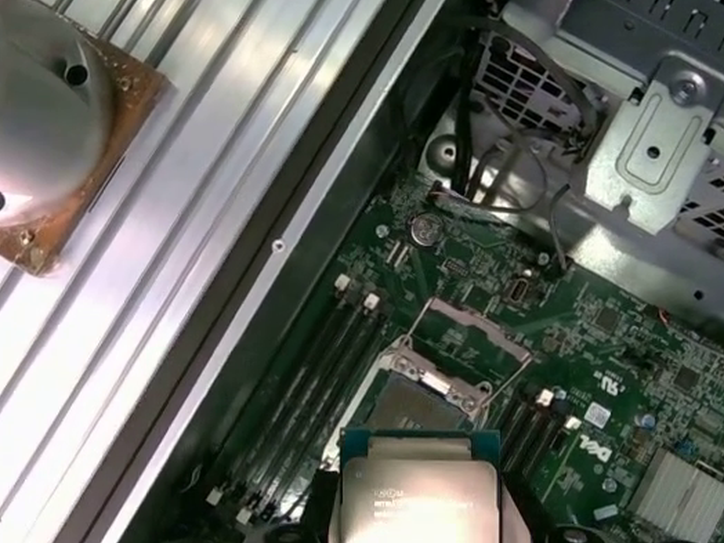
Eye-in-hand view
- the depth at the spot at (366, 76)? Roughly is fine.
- Looks like 19 cm.
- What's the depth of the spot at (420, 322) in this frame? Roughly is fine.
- The camera is 33 cm from the spot at (420, 322).
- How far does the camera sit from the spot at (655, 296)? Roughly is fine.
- Roughly 34 cm from the viewpoint.
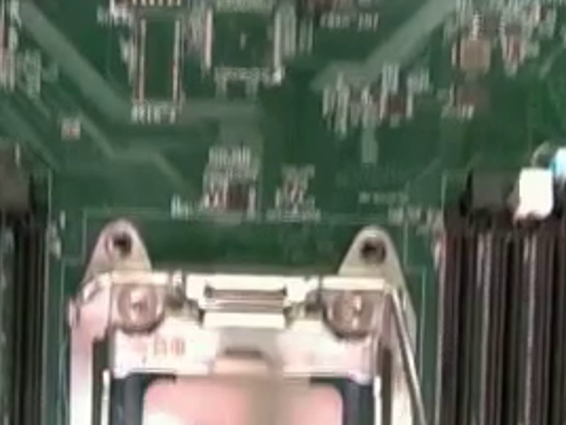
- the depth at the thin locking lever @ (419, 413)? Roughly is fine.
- Looks like 19 cm.
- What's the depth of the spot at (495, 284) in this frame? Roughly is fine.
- The camera is 19 cm from the spot at (495, 284).
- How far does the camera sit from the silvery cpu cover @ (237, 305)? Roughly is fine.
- Roughly 18 cm from the viewpoint.
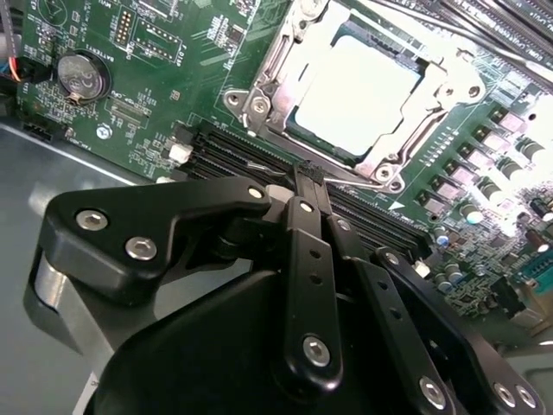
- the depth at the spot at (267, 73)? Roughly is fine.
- Looks like 15 cm.
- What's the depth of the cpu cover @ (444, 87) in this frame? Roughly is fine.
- The camera is 15 cm from the cpu cover @ (444, 87).
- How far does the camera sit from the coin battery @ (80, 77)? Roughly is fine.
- Roughly 15 cm from the viewpoint.
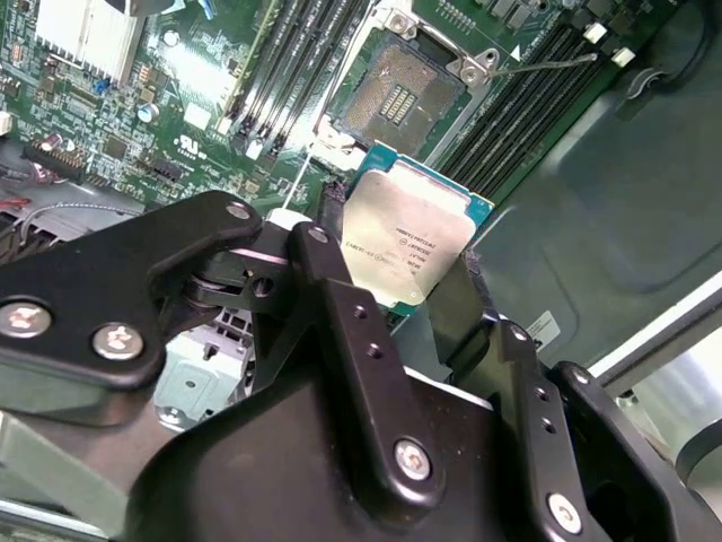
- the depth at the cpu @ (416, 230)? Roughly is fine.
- Looks like 15 cm.
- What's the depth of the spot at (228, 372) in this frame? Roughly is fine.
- The camera is 26 cm from the spot at (228, 372).
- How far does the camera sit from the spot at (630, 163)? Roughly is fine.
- Roughly 21 cm from the viewpoint.
